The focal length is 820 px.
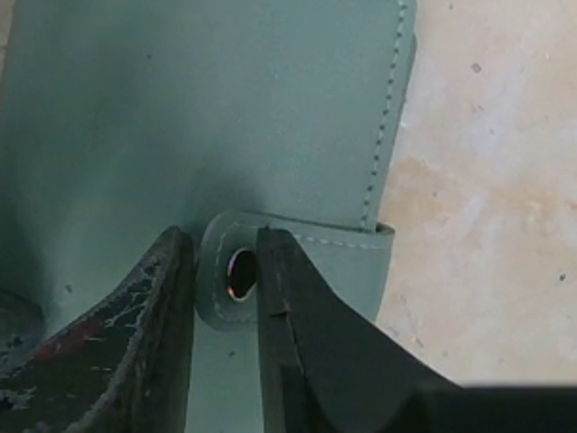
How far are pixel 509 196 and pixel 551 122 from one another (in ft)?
0.062

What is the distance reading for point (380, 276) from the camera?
16.4 centimetres

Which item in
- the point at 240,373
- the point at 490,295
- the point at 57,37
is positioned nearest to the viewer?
the point at 57,37

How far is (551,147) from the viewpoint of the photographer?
18.4 centimetres

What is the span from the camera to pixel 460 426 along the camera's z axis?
0.114 feet

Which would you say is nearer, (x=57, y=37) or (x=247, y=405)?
(x=57, y=37)

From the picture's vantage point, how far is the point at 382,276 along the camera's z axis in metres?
0.164

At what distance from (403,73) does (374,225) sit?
30mm

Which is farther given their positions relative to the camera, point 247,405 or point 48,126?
point 247,405

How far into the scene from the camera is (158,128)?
0.477ft

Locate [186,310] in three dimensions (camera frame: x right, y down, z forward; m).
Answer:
(-0.015, 0.013, 0.122)

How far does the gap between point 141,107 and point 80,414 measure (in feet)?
0.267

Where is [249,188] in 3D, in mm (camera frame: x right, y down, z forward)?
(-7, -5, 152)

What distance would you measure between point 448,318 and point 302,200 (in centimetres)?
5.3

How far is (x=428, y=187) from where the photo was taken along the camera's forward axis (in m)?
0.180

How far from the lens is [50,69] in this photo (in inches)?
5.48

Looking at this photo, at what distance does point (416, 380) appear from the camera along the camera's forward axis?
0.084m

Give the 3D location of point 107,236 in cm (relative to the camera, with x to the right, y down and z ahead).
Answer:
(-3.3, 0.3, 14.9)

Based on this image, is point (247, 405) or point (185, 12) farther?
point (247, 405)

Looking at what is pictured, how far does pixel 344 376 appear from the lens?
0.083 m

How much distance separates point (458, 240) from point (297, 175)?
0.049 metres

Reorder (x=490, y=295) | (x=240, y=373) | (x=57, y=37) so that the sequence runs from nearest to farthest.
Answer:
1. (x=57, y=37)
2. (x=240, y=373)
3. (x=490, y=295)

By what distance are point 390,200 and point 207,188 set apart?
0.152 ft
